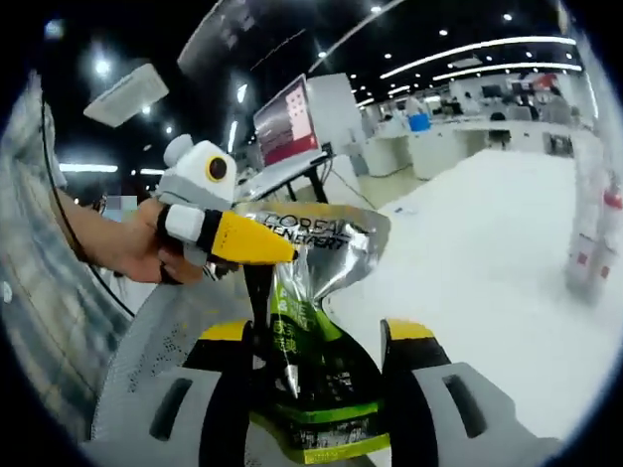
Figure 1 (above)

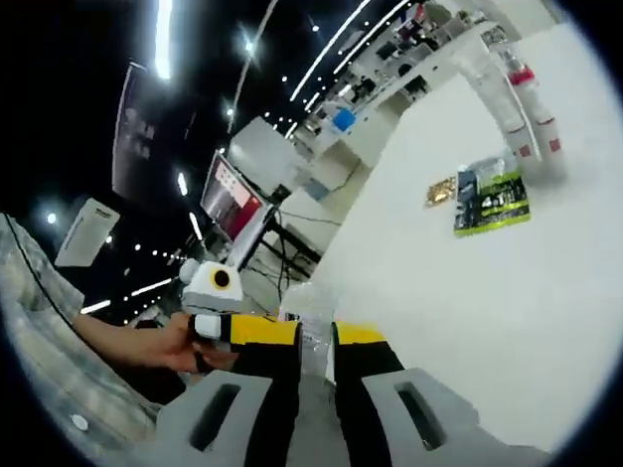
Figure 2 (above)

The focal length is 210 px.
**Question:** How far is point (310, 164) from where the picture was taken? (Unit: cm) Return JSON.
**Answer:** {"answer_cm": 376.7}

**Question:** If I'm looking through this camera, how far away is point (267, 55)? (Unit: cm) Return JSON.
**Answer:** {"answer_cm": 286.5}

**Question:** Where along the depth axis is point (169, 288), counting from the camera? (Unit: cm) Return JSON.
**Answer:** {"answer_cm": 474.2}

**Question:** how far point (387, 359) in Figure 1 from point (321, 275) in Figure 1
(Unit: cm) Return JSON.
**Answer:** {"answer_cm": 6.0}

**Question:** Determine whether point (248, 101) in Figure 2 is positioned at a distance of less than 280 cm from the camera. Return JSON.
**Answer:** {"answer": false}

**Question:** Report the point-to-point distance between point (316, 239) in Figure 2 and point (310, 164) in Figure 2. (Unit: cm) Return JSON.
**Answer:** {"answer_cm": 206.4}

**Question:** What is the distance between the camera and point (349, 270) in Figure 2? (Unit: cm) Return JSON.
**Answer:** {"answer_cm": 42.3}

